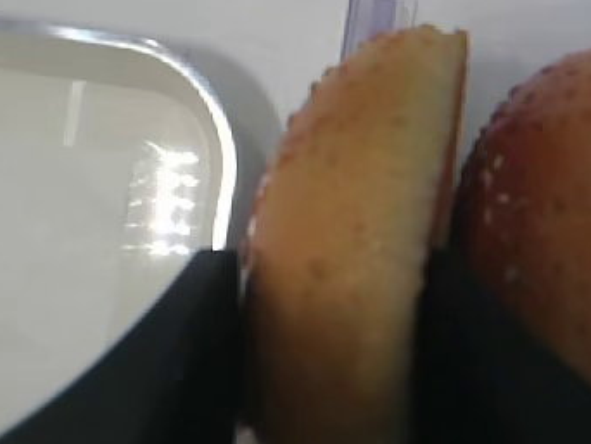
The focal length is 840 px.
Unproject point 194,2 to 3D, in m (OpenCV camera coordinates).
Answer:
(-0.026, -0.055, 0.210)

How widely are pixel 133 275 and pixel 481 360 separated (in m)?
0.140

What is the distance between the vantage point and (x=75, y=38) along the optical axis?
186 millimetres

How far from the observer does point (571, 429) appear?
0.247ft

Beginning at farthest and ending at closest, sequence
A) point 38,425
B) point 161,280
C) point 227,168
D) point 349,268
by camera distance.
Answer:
1. point 161,280
2. point 227,168
3. point 349,268
4. point 38,425

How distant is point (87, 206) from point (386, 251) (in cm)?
12.9

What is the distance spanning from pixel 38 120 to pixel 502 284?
13.6 cm

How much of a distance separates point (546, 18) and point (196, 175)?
95mm

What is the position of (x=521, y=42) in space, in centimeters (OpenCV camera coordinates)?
(5.5, -4.4, 20.1)

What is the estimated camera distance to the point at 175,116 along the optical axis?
0.691ft

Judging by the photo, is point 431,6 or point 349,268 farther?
point 431,6

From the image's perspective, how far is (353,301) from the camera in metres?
0.102

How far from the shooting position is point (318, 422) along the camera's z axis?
10.6 centimetres

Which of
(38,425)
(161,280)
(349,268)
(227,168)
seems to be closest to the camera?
(38,425)

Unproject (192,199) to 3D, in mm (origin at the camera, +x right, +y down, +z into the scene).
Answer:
(-26, -6, 211)

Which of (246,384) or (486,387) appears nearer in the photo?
(486,387)

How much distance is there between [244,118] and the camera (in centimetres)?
21.0

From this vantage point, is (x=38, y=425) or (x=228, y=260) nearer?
(x=38, y=425)

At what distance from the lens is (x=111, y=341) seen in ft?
0.711

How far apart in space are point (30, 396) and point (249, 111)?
9.0 centimetres

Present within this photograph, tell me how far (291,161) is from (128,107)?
0.107 metres

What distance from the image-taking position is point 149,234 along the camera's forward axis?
0.213m

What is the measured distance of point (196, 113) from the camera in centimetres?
20.8
